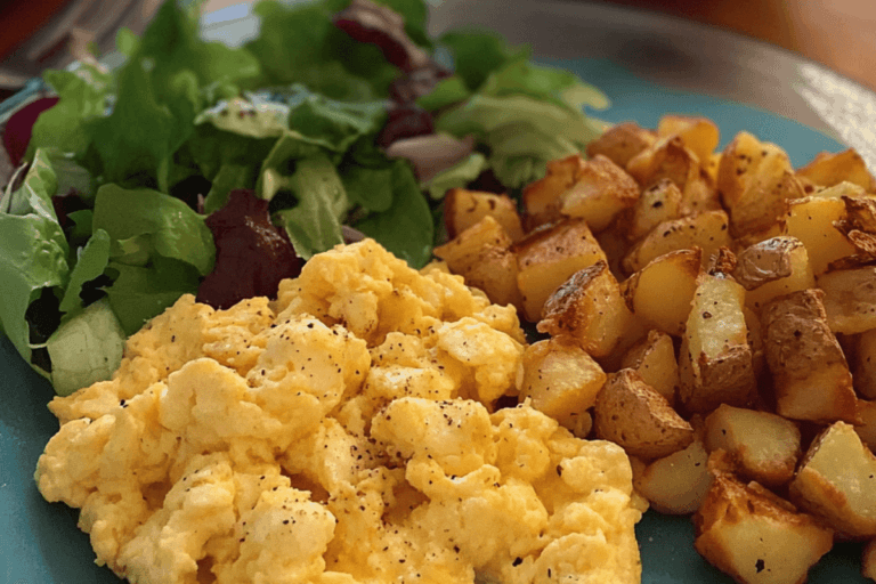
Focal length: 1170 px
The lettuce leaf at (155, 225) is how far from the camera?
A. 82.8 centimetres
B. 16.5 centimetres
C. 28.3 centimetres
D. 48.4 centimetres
C
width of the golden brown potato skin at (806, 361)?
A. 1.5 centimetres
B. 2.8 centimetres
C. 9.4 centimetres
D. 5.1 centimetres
A
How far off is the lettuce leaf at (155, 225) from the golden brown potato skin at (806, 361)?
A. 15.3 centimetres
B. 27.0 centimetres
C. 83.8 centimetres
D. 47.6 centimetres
A
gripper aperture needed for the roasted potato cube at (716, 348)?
1.5 centimetres
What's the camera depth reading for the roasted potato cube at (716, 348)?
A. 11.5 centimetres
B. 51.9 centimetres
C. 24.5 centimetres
C
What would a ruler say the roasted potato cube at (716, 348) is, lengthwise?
2.8 centimetres
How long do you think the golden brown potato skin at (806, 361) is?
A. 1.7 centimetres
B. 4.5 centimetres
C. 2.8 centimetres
C
